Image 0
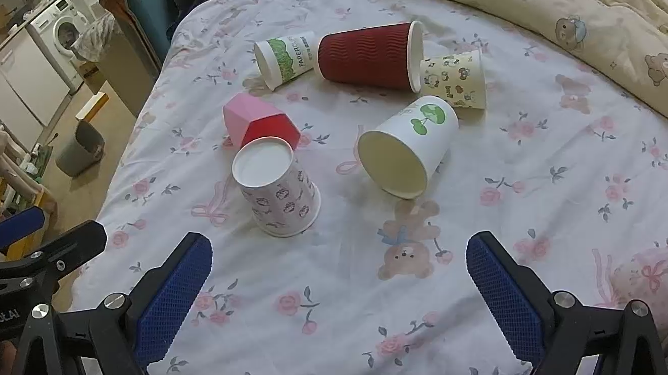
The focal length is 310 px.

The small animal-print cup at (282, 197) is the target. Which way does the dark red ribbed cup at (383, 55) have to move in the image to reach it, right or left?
left

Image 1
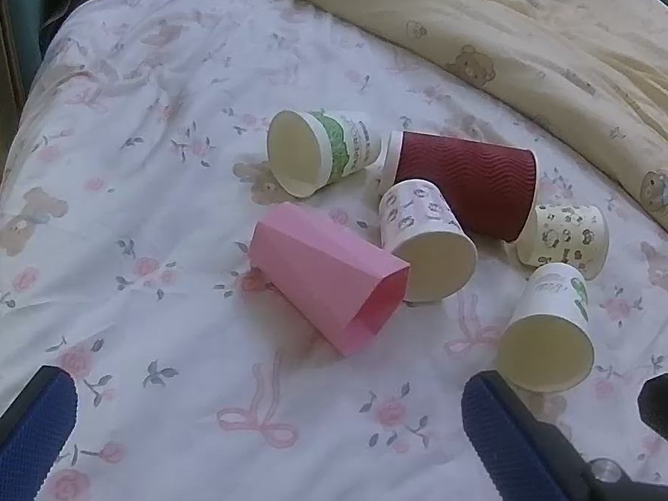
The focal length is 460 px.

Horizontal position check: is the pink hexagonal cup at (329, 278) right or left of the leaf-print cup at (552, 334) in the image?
left

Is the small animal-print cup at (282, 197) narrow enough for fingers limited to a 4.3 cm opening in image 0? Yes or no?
no

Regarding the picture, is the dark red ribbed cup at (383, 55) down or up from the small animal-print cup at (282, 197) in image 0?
up

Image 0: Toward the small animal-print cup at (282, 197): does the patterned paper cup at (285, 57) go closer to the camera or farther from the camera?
closer

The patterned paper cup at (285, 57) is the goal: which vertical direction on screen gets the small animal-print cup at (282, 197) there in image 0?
up

